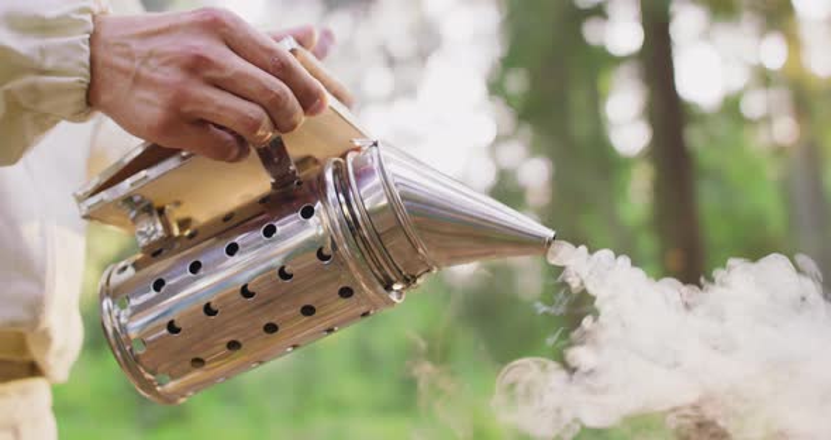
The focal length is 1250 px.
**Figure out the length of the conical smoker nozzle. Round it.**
Somewhere around 0.12 m.

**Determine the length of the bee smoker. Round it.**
That's around 0.28 m.

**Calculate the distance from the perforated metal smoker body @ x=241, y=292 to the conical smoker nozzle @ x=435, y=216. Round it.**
Somewhere around 0.13 m.

